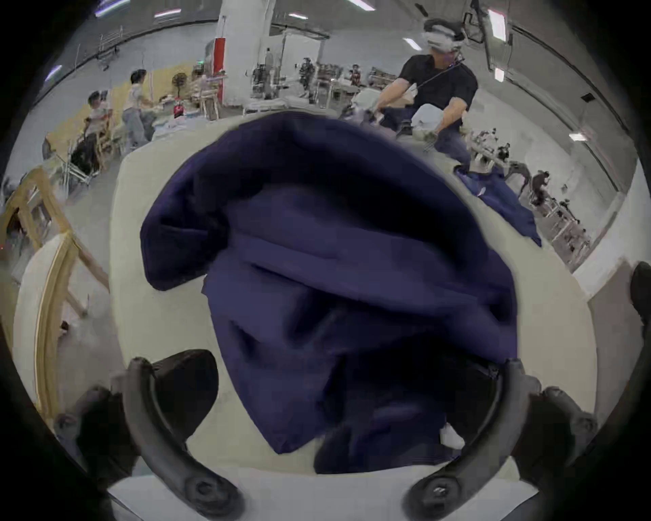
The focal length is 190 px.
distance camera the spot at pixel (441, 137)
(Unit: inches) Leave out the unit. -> 30.7
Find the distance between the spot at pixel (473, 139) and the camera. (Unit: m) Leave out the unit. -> 5.607
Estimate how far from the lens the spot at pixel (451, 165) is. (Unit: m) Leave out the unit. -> 0.572
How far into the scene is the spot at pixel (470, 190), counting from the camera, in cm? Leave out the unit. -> 43.2
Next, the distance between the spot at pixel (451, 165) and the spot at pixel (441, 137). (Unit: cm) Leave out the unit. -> 40.3
